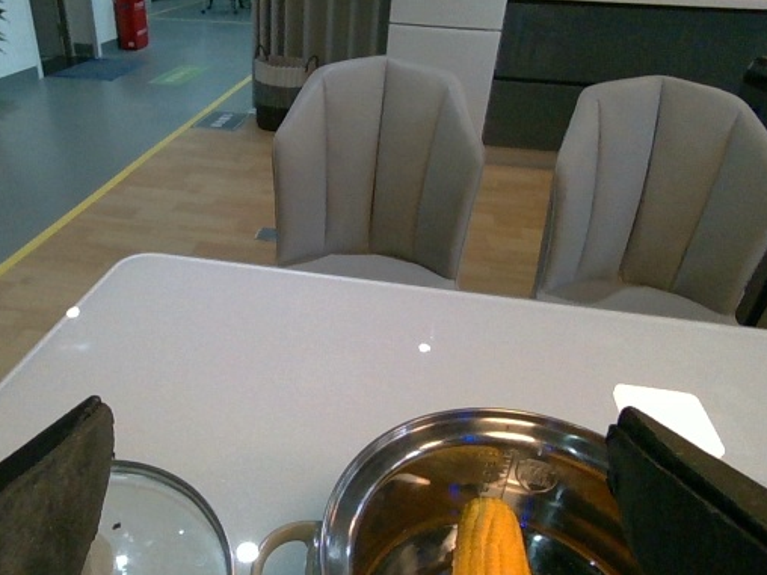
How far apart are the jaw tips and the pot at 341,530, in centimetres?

Something like 25.9 centimetres.

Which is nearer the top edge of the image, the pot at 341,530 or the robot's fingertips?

The robot's fingertips are nearer the top of the image than the pot at 341,530.

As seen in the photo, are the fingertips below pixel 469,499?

No.

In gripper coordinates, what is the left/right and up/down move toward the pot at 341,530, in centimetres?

It's 1.4 centimetres to the right and 21.2 centimetres down.

